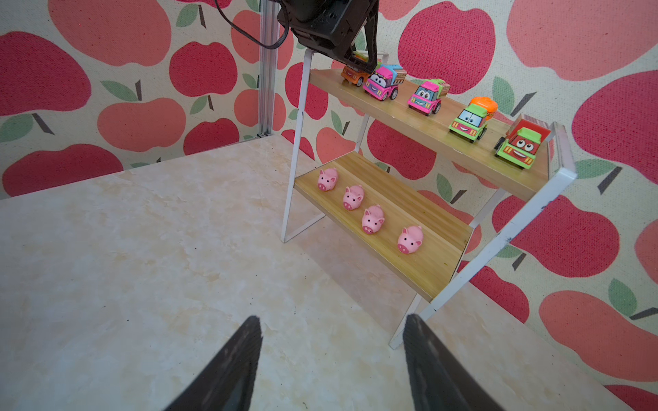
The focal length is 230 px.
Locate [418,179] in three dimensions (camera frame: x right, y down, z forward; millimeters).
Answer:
(218, -37, 579)

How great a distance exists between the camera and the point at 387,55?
426 mm

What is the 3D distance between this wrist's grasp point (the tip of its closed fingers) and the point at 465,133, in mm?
231

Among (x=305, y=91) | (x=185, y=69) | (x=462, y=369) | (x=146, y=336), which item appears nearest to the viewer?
(x=462, y=369)

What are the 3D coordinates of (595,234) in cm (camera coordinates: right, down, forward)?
(46.4, 6.5, 40.5)

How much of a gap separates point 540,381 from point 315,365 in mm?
416

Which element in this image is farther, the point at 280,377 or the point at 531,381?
the point at 531,381

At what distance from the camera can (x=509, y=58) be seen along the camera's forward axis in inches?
15.91

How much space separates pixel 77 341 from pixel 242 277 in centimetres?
21.9

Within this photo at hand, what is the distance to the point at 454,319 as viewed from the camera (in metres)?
0.471

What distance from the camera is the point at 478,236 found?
52.9 centimetres

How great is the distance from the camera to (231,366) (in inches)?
2.65

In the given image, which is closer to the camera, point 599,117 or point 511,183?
point 511,183

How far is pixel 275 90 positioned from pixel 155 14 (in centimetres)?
35.4

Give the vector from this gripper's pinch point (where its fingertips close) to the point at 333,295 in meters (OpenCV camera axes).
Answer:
(0.004, 0.132, 0.355)

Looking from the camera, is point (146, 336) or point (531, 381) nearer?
point (146, 336)

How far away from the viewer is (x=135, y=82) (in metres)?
0.535

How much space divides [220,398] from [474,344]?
0.533 meters

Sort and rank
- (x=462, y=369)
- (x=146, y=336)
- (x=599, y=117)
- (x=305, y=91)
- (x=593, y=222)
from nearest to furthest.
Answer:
(x=462, y=369) < (x=305, y=91) < (x=146, y=336) < (x=599, y=117) < (x=593, y=222)

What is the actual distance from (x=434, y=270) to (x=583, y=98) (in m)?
0.352

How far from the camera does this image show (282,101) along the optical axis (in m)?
0.794

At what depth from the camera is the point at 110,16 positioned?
1.491 feet

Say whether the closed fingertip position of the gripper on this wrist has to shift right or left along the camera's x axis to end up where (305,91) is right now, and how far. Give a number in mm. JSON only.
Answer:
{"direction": "left", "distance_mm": 35}

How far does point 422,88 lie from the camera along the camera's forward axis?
27.1 centimetres

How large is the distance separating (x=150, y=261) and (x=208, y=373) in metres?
0.463

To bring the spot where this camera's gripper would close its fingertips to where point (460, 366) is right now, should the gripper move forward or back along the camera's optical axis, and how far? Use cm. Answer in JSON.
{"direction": "back", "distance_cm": 2.7}

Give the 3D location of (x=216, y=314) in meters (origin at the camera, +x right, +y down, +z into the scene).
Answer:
(-0.190, 0.184, 0.378)
